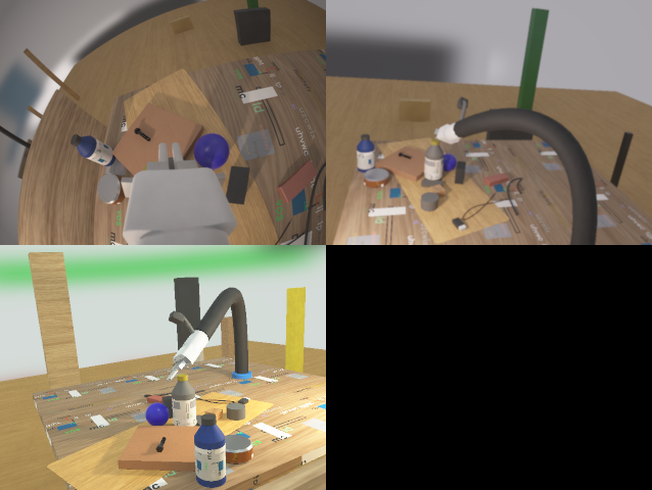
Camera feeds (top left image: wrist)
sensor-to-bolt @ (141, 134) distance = 35 cm
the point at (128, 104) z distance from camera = 49 cm
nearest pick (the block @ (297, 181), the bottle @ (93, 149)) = the block
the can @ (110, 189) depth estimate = 31 cm
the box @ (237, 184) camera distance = 18 cm
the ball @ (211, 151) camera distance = 22 cm
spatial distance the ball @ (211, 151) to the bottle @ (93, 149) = 28 cm
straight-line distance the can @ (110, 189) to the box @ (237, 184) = 29 cm
